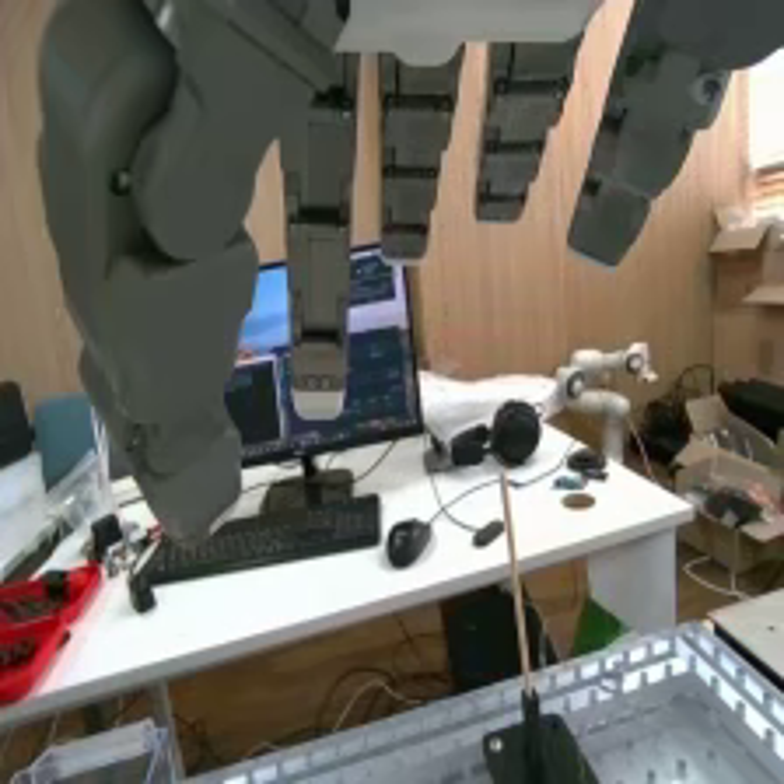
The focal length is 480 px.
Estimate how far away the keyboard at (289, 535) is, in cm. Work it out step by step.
Physical size ≈ 43.1 cm
Edges: (146, 561), (380, 520)
Size in pixels = √((380 − 146)² + (561 − 520)²) = 238 px
Depth = focal length × physical size / size in pixels = 480 × 43.1 / 238 = 86.9 cm
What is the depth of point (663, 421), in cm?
291.0
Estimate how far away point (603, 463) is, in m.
0.970
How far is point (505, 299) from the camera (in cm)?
262.2
